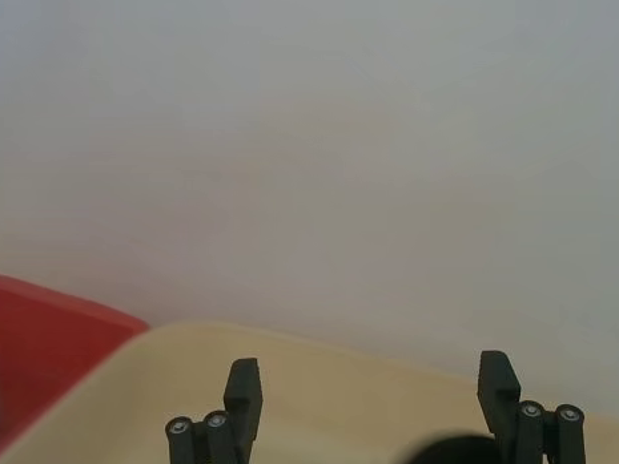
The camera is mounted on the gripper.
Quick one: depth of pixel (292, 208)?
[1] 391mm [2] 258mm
1
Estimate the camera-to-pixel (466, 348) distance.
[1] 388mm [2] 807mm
1
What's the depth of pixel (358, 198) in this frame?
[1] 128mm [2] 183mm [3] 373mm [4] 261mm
3
